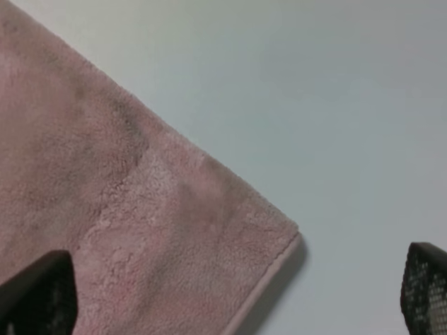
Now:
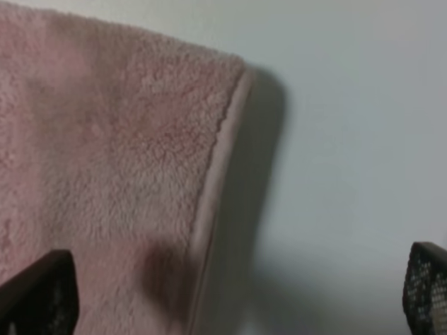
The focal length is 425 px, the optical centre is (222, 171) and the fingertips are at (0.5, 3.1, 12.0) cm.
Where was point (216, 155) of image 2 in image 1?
[269, 271]
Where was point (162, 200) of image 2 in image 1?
[232, 282]
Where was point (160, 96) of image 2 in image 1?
[253, 226]
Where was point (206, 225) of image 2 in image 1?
[248, 307]
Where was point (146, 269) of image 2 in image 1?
[204, 319]
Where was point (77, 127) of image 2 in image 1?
[203, 221]
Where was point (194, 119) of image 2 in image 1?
[266, 246]
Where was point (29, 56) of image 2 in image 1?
[186, 170]
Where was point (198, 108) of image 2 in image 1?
[272, 242]
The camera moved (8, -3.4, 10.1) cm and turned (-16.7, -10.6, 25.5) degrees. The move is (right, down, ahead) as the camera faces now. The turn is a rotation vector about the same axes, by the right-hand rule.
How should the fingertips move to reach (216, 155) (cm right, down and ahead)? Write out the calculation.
Same point in image 1: (269, 271)
Lens distortion: small
Without the rotation = (269, 271) rotated by (16.7, 10.6, -25.5) degrees = (360, 102)
Shift in x = 360 − 216 = 144 px
Pixels from centre = 360 − 222 = 138 px
Depth = (focal length × move right − pixels from centre × move ahead) / shift = (425 × 8 − 138 × 10.1) / 144 = (3400 − 1393.8) / 144 = 2006.2 / 144 = 13.9 cm
Right of the camera = (x − centre x) × depth / focal length = (216 − 222) × 13.9 / 425 = -0.2 cm
Down from the camera = (y − centre y) × depth / focal length = (155 − 171) × 13.9 / 425 = -0.5 cm
From the fingertips = (right, down, depth) − fingertips = (-0.2, -0.5, 13.9) − (0.5, 3.1, 12.0) = (-0.7, -3.6, 1.9) cm
Would closing now pinch that exact spot? no
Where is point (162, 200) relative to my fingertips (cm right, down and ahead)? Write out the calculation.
Same point in image 1: (232, 282)
Lens distortion: small
Without the rotation = (232, 282) rotated by (16.7, 10.6, -25.5) degrees = (329, 128)
Shift in x = 329 − 162 = 167 px
Pixels from centre = 329 − 222 = 107 px
Depth = (focal length × move right − pixels from centre × move ahead) / shift = (425 × 8 − 107 × 10.1) / 167 = (3400 − 1080.7) / 167 = 2319.3 / 167 = 13.9 cm
Right of the camera = (x − centre x) × depth / focal length = (162 − 222) × 13.9 / 425 = -2.0 cm
Down from the camera = (y − centre y) × depth / focal length = (200 − 171) × 13.9 / 425 = 0.9 cm
From the fingertips = (right, down, depth) − fingertips = (-2.0, 0.9, 13.9) − (0.5, 3.1, 12.0) = (-2.5, -2.2, 1.9) cm
Would closing now pinch that exact spot? no
